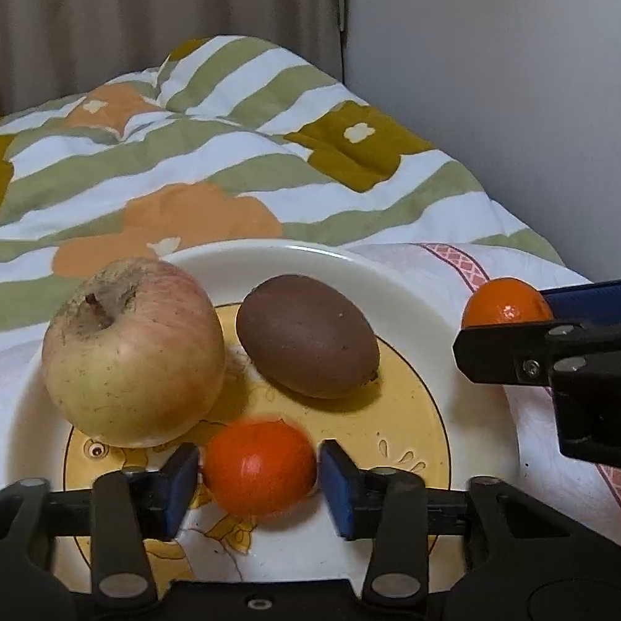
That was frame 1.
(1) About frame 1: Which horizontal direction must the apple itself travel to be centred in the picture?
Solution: right
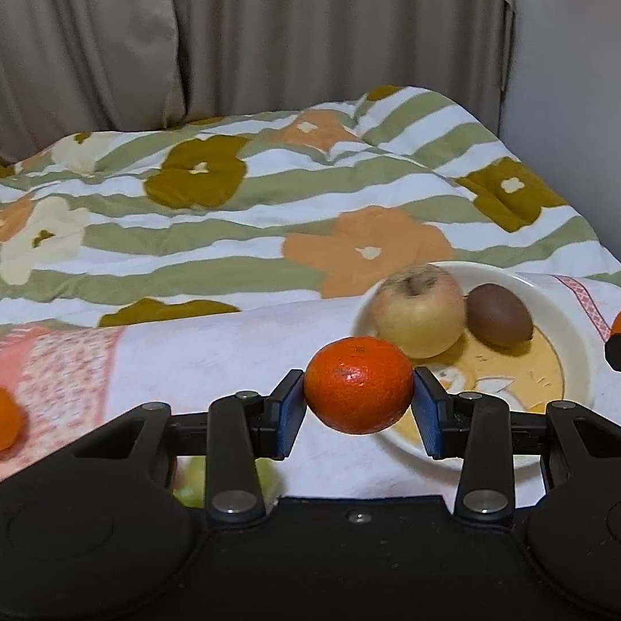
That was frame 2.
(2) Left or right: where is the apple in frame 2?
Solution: right
